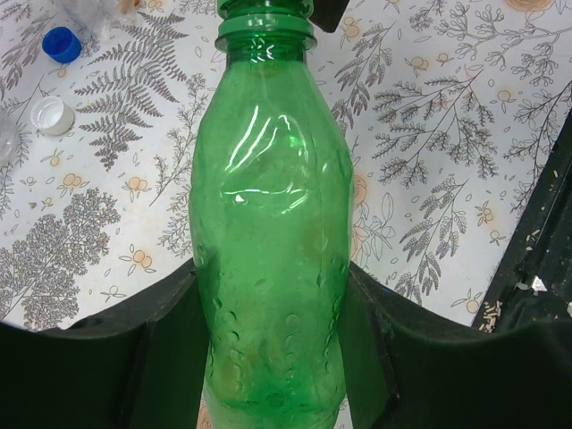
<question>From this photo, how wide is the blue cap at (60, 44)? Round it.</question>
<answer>3 cm</answer>
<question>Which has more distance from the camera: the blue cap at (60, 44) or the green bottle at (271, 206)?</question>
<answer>The blue cap</answer>
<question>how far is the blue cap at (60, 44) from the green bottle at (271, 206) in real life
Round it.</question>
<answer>34 cm</answer>
